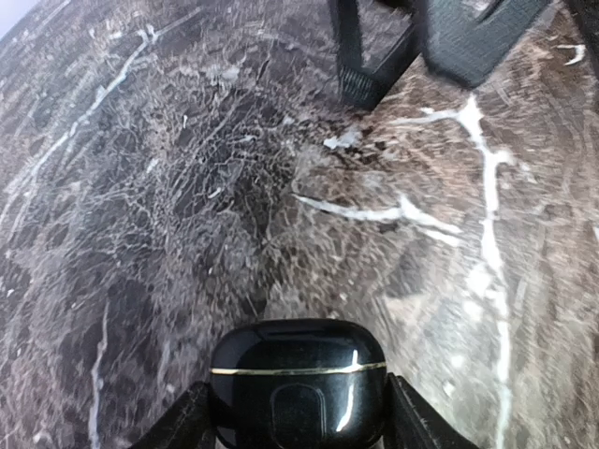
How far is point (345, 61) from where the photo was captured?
4.70 inches

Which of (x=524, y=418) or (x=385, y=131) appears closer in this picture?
(x=524, y=418)

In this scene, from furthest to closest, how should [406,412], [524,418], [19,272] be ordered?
[19,272], [524,418], [406,412]

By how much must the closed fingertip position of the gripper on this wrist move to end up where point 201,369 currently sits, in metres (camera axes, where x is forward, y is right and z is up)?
(0.019, -0.037, -0.001)

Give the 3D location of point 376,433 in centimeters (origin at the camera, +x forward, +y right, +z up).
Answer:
(7.4, 2.4, -5.8)

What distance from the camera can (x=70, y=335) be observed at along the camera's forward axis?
4.72 inches

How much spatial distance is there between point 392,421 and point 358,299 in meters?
0.055

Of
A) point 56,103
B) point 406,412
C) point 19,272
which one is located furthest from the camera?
point 56,103

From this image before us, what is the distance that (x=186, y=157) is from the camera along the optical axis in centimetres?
14.8

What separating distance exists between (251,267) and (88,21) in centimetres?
31.1

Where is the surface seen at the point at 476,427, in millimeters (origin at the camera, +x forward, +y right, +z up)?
(92, 71, -77)

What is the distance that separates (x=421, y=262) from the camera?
0.389 ft

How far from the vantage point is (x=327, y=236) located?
127 millimetres

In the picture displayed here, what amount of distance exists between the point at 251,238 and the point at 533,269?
12.3cm

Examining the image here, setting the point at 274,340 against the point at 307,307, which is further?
the point at 307,307

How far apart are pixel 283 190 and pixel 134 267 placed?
0.243ft

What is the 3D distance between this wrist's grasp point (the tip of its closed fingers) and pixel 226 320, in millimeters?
42

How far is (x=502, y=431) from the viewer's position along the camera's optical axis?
0.293 feet

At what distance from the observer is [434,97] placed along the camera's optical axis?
148mm

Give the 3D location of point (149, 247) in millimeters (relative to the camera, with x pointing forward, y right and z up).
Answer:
(132, -63, -9)

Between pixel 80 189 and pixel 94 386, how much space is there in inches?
4.04

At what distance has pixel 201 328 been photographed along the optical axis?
11.7 centimetres

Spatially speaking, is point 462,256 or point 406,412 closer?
point 406,412

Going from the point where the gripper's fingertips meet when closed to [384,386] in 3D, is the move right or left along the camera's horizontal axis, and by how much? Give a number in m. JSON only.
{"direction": "right", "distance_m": 0.024}

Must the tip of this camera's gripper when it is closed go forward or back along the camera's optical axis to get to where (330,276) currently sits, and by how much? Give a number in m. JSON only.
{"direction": "forward", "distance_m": 0.028}

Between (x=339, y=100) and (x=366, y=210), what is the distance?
0.201 feet

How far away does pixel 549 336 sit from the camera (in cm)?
10.0
